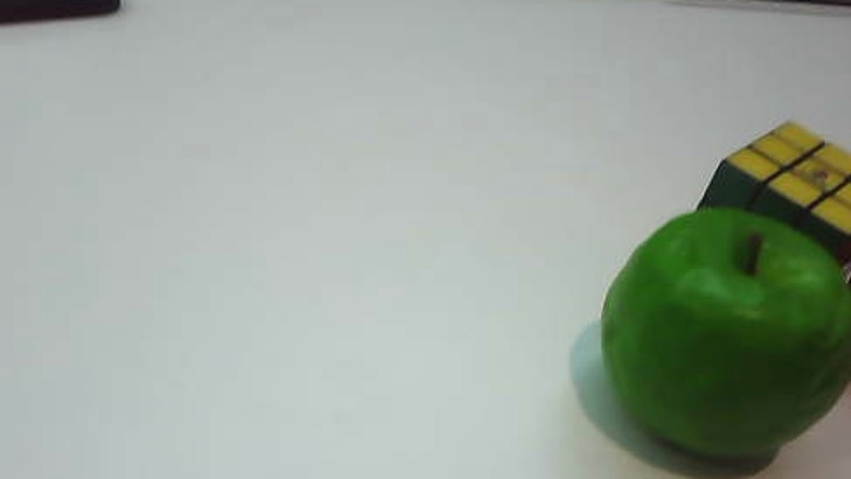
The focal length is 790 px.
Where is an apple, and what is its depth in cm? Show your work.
Position in the image: (729, 333)
Opposite edges: (625, 264), (833, 402)
Apparent size = √((833 − 625)² + (402 − 264)²) = 250 px
Actual size ≈ 7.6 cm
Depth = focal length × actual size ÷ apparent size = 790 × 7.6 ÷ 250 = 24.0 cm
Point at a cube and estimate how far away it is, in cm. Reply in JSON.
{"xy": [792, 177], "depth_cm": 31.0}
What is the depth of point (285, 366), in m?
0.28
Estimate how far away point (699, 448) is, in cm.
26.4
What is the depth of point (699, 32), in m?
0.53
